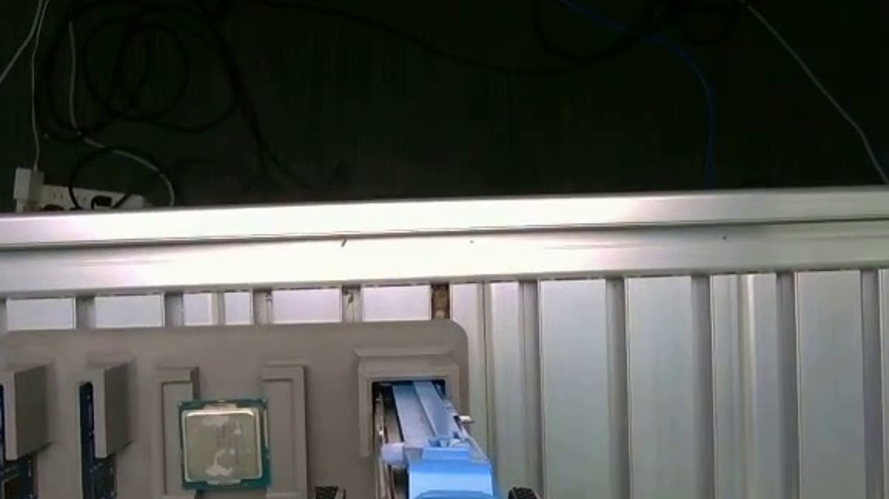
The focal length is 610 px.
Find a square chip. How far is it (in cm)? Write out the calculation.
Location: (222, 433)
Edge pixels: (222, 401), (225, 487)
Span in pixels = √((225 − 222)² + (487 − 401)²) = 86 px
Real span ≈ 3.7 cm
Distance from the camera = focal length × real span ÷ span in pixels = 610 × 3.7 ÷ 86 = 26.2 cm
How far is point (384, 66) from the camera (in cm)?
110.3
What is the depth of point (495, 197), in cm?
27.7
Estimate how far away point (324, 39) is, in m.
1.10
